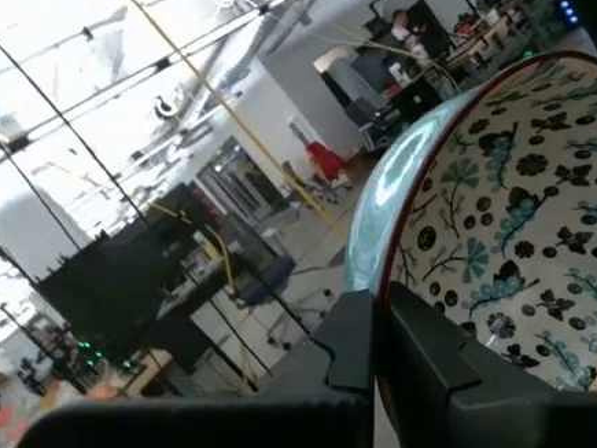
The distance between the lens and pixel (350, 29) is 16.6 feet.
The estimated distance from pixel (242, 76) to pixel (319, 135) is 3.9 feet.
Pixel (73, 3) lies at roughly 10.7 feet from the camera.
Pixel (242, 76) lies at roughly 17.8 feet from the camera.
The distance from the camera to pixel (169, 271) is 8.6 feet.
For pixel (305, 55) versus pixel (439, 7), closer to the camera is pixel (439, 7).
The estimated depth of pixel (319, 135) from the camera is 18.6 feet.
